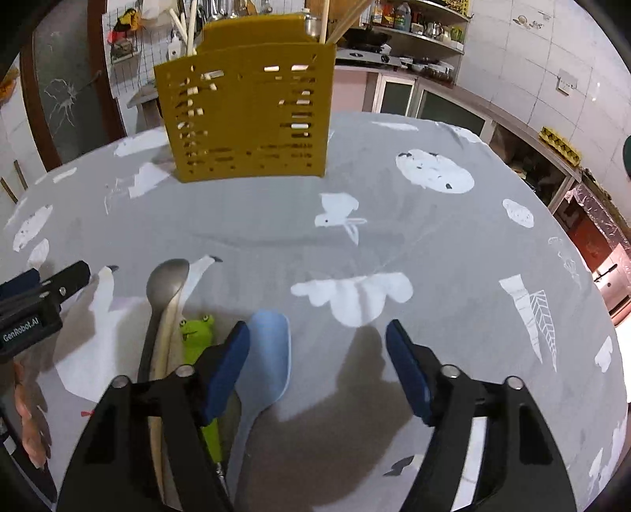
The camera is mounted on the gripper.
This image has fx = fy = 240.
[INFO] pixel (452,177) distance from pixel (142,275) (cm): 32.9
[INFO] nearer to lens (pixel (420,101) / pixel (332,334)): pixel (332,334)
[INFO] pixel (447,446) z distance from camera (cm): 4.0
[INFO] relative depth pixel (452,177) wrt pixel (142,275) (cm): 10.5
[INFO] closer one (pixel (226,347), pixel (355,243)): pixel (226,347)
